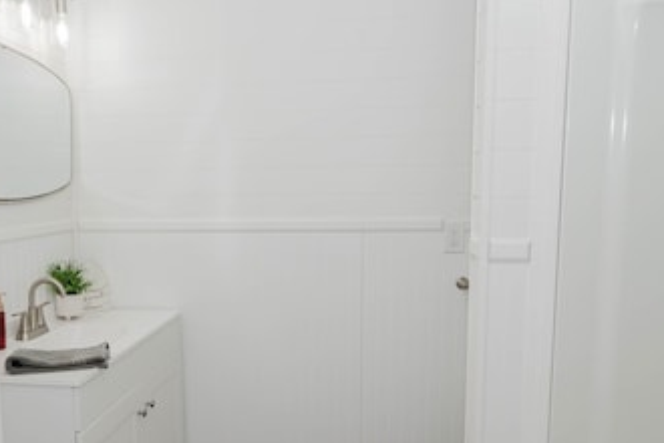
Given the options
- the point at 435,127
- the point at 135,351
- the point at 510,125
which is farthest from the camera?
the point at 435,127

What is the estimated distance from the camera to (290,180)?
253 centimetres

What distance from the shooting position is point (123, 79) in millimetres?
2537

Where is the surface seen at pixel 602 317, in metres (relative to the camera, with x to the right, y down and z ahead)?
(0.68, 0.25, 1.55)

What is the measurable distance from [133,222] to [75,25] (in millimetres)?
920

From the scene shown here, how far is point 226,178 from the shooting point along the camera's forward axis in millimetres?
2537

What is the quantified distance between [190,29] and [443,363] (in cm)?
181

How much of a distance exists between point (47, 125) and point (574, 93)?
1926 millimetres

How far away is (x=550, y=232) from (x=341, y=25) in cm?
140

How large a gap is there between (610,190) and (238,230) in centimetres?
150

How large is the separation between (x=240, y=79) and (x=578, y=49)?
1433 millimetres

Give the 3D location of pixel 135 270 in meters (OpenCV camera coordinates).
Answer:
(-0.91, 0.23, 2.57)

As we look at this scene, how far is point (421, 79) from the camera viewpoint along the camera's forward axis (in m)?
2.49

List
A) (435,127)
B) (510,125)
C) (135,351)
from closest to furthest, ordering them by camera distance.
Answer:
(510,125)
(135,351)
(435,127)

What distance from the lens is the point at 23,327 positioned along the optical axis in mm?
1963

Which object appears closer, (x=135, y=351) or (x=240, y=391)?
(x=135, y=351)

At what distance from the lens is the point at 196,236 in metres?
2.55

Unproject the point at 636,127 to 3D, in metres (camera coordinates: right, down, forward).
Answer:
(0.74, -0.23, 1.53)

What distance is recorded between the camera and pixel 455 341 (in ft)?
8.24

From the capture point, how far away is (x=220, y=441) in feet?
8.50

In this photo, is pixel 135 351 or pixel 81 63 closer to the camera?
pixel 135 351

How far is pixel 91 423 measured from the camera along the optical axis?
5.49ft
